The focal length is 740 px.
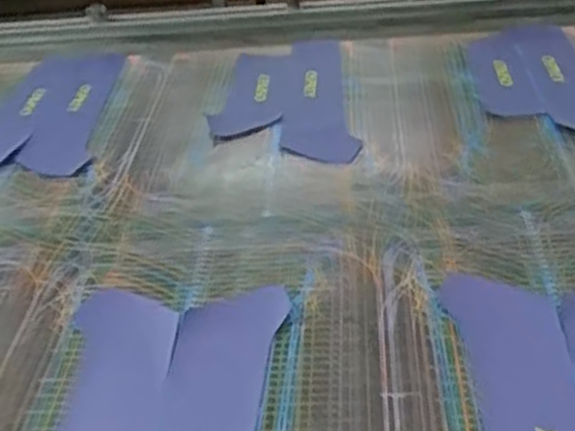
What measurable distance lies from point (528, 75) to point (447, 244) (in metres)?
0.38

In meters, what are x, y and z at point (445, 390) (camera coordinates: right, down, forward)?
(0.141, 0.157, 0.653)

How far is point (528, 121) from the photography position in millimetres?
974

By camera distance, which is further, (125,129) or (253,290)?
(125,129)

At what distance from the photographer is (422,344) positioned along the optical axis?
695mm

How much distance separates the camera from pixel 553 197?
2.760ft

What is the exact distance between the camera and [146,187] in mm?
927

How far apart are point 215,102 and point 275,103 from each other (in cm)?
8.9

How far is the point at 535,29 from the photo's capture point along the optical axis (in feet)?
3.75

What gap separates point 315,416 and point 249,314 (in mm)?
140

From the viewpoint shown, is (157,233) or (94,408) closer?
(94,408)

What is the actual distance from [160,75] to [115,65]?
15.1cm

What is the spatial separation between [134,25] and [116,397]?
84.6cm

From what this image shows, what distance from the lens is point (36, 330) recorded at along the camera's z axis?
767 millimetres

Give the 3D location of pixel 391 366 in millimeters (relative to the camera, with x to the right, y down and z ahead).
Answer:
(96, 140, 677)

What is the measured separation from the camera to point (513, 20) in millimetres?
1162

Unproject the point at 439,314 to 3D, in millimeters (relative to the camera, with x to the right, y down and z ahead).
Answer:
(150, 98, 722)

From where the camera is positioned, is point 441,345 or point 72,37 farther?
point 72,37

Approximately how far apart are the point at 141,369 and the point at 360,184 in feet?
1.14

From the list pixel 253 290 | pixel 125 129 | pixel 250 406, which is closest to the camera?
pixel 250 406

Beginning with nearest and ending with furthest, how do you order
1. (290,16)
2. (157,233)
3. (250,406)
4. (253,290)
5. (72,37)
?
(250,406) → (253,290) → (157,233) → (290,16) → (72,37)

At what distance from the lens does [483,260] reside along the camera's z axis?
0.78 m

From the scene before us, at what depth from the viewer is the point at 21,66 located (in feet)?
4.95
